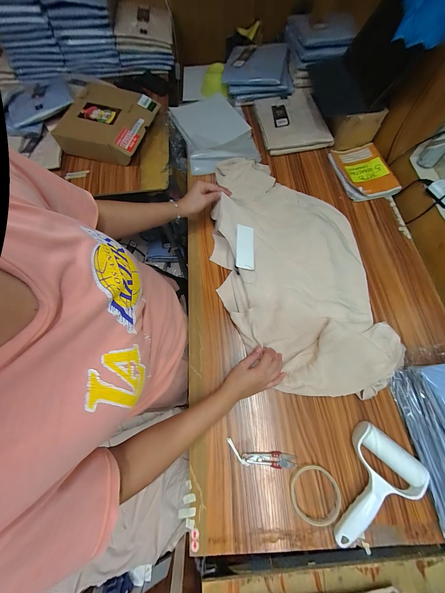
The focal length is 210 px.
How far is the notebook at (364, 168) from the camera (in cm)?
65.2
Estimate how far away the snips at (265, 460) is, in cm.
41.0
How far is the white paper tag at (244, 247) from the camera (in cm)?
54.1
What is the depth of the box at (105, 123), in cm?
74.1
